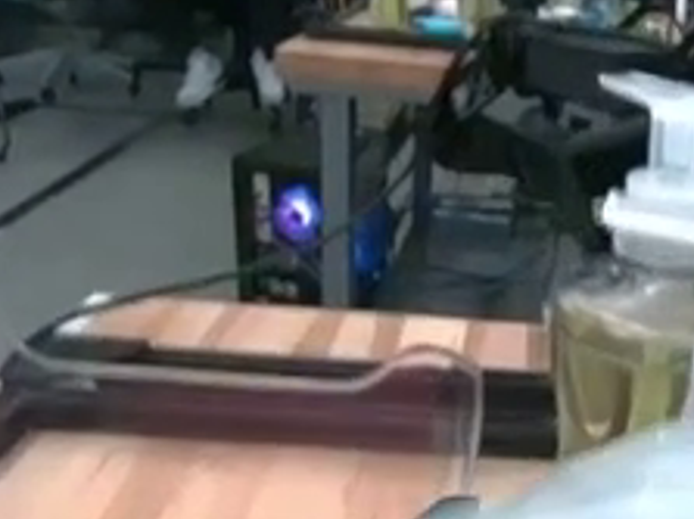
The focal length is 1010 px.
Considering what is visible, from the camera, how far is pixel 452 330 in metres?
0.708

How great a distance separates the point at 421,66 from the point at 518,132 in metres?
1.102

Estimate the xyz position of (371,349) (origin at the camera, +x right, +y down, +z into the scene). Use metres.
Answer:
(0.019, 0.060, 0.681)

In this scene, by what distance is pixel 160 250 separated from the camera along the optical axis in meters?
3.262

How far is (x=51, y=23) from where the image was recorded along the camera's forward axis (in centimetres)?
461.0

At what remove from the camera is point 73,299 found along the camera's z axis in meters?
2.915

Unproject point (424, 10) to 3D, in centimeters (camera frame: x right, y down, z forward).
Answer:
(15.7, -46.6, 197.7)

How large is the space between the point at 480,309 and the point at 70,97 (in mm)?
3070

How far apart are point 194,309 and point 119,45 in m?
3.978

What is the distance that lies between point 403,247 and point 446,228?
206 mm

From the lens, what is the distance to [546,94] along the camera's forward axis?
0.623 m

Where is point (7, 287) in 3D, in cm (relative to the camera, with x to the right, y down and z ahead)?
(-87.9, 8.9, 298.8)

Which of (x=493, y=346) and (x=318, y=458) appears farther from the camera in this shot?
(x=493, y=346)

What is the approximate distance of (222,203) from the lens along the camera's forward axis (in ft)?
12.051

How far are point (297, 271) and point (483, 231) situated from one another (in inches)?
24.71

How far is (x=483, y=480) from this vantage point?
52.7 cm

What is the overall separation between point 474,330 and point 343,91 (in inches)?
42.87

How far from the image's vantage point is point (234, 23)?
429.5 centimetres

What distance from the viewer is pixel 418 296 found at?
232.4 centimetres
